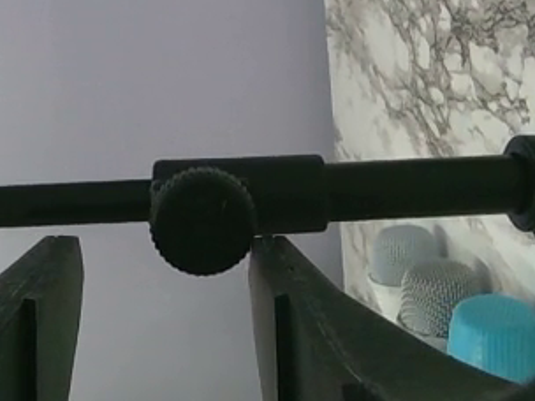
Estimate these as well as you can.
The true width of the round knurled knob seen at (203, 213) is 0.020m.
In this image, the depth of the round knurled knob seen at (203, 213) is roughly 0.134m.
